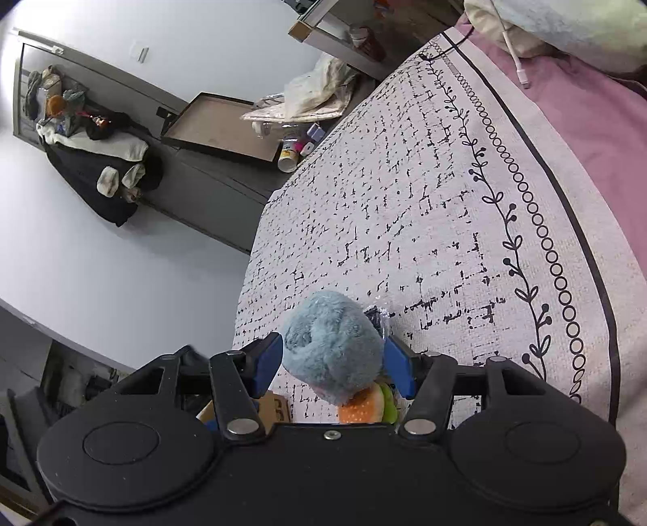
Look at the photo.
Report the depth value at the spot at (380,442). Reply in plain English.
The camera is 53 millimetres from the spot at (380,442).
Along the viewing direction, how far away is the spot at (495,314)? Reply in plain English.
I'd estimate 191 millimetres.
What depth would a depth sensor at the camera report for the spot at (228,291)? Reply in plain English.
It's roughly 1677 millimetres from the lens.
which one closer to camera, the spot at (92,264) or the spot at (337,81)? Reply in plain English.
The spot at (337,81) is the nearer one.
